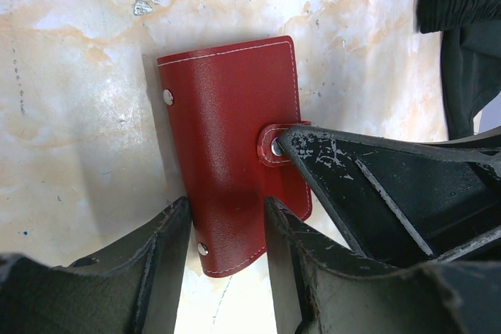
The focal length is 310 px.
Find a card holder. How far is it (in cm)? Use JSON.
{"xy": [230, 114], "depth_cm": 13.7}
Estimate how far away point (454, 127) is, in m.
0.336
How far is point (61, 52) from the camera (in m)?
0.110
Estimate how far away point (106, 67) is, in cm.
12.0
